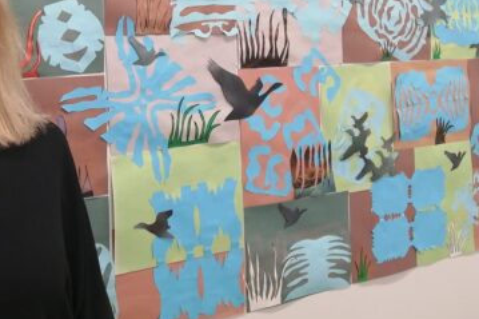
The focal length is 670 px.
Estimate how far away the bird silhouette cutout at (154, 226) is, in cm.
126.6
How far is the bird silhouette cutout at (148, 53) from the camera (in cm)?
124.9
